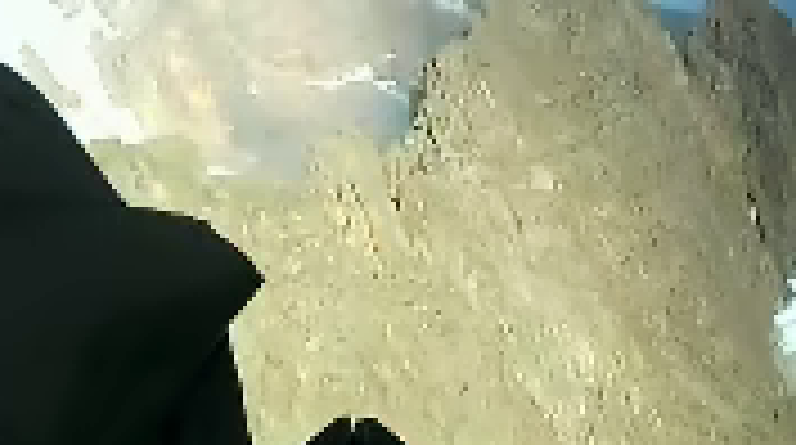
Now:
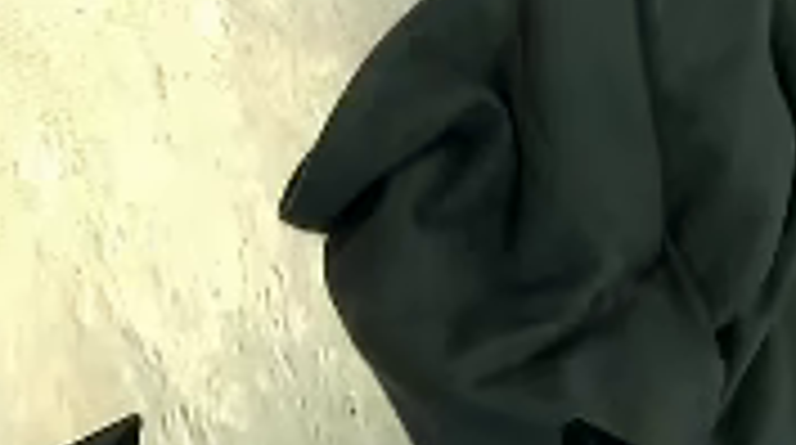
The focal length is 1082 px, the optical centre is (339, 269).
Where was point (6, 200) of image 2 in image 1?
[312, 306]
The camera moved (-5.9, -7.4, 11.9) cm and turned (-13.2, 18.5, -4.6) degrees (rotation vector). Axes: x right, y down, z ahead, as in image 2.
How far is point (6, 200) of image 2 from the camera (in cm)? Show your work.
Same point in image 1: (312, 306)
Lens distortion: small
With the camera's turn undone = (312, 306) rotated by (13.2, -18.5, 4.6) degrees = (-51, 29)
Shift in y = 29 - 200 = -171 px
Pixels from centre = 29 - 269 = -240 px
Depth = (focal length · move down - pixels from centre · move ahead) / shift = (1082 · (-7.4) - (-240) · 11.9) / (-171) = (-8006.8 - (-2856)) / (-171) = -5150.8 / (-171) = 30.1 cm
